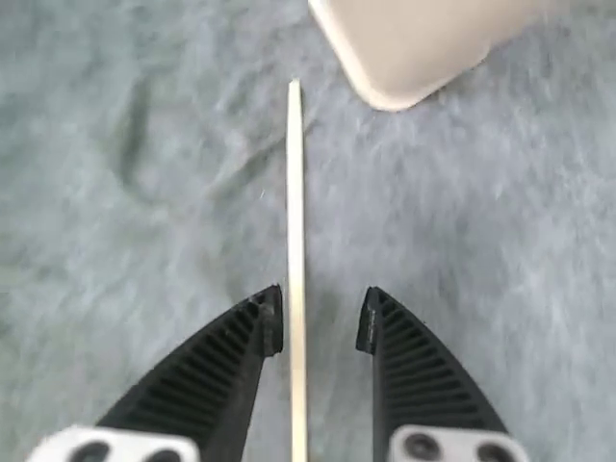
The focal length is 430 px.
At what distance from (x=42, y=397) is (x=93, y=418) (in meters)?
0.019

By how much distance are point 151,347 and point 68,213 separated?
57 mm

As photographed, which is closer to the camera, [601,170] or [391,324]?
[391,324]

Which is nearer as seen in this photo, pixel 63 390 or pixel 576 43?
pixel 63 390

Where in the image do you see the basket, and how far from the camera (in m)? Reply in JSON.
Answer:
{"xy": [414, 49], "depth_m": 0.147}

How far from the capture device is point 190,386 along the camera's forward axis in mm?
90

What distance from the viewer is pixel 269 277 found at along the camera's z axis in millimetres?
173

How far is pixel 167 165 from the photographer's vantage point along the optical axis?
0.164 metres

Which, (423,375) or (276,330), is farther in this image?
(276,330)

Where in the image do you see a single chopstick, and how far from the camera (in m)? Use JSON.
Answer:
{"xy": [295, 192], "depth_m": 0.176}

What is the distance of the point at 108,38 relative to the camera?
0.160 m

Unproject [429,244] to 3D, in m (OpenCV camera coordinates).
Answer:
(0.050, 0.006, 0.190)

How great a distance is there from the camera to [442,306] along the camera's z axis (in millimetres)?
191

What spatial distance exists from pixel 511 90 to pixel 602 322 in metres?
0.121

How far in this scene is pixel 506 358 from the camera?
19.8 centimetres

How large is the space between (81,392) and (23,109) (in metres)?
0.102

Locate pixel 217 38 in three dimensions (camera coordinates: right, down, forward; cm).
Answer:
(-3.9, -7.5, 17.0)

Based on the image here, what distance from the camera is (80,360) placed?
0.509 feet

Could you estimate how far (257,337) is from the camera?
0.369 ft
